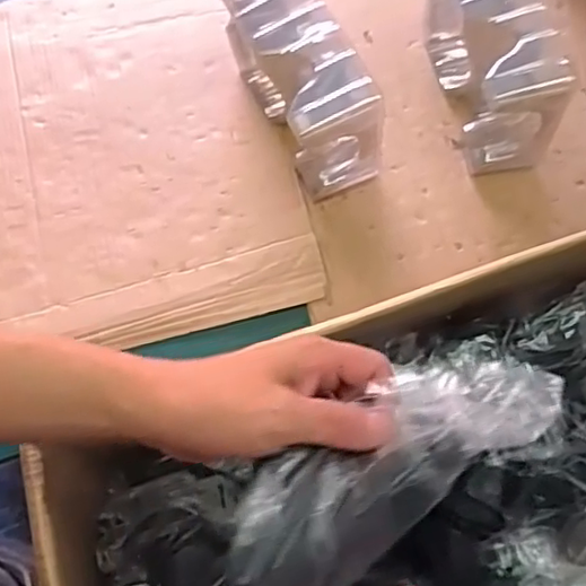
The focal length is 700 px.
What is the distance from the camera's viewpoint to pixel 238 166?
0.643 meters

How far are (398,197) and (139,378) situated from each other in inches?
14.51

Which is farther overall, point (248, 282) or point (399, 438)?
point (248, 282)

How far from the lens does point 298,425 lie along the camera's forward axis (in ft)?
1.046

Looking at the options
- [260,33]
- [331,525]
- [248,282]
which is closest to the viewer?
[331,525]

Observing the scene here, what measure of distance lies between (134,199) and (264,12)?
0.665 feet

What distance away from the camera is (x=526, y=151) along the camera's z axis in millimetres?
606

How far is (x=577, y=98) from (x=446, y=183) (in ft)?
0.493

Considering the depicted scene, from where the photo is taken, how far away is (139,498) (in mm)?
487

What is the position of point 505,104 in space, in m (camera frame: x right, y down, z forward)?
(0.162, -0.144, 0.528)

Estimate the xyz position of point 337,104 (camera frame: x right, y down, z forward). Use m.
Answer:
(0.033, -0.140, 0.516)

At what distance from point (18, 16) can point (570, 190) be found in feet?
1.808

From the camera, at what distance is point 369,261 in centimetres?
61.6

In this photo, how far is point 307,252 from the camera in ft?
2.028

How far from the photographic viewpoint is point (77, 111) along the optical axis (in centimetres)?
66.2

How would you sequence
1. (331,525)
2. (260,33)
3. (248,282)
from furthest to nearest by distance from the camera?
(248,282)
(260,33)
(331,525)

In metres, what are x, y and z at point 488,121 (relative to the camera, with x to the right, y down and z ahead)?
(0.171, -0.150, 0.604)

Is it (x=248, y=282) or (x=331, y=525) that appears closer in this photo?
(x=331, y=525)

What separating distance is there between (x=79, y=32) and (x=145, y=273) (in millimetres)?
259

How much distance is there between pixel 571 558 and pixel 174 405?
320 millimetres

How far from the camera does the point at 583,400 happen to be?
20.39 inches

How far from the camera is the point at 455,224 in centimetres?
63.0

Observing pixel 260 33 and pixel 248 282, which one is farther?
pixel 248 282
